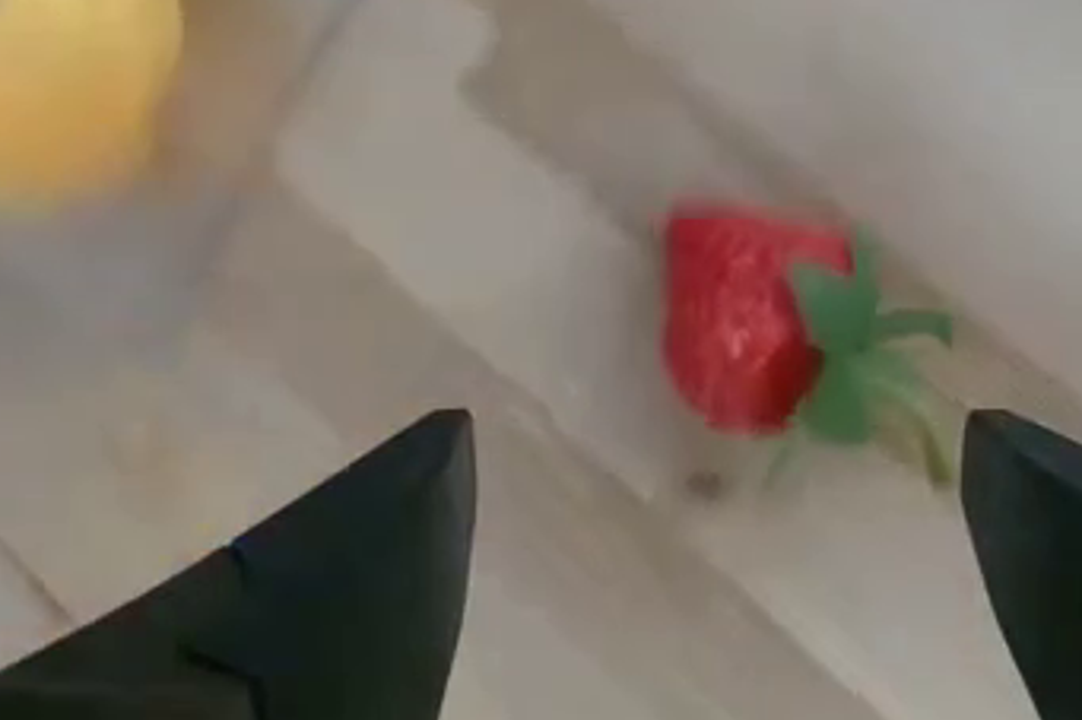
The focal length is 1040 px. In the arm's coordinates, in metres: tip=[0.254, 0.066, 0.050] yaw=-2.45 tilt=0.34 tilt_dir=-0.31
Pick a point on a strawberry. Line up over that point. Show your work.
Strawberry: pixel (750, 315)
Where the gripper would land: (775, 396)
Gap right in the image ≈ -0.003 m
Gap up in the image ≈ 0.012 m
Image right, in the arm's axes = (cos(yaw), sin(yaw)) = (cos(-2.45), sin(-2.45)) = (-0.770, -0.638)
Image up, in the arm's axes = (-sin(yaw), cos(yaw)) = (0.638, -0.770)
Move = gap right * image right + gap up * image up = -0.003 * (-0.770, -0.638) + 0.012 * (0.638, -0.770) = (0.010, -0.007) m
Target = tip + move = (0.254, 0.066) + (0.010, -0.007) = (0.264, 0.059) m
Distance to move = sqrt(0.010^2 + (-0.007)^2) = 0.012 m
Already lined up (within 0.02 m)? 0.012 < 0.02, so yes
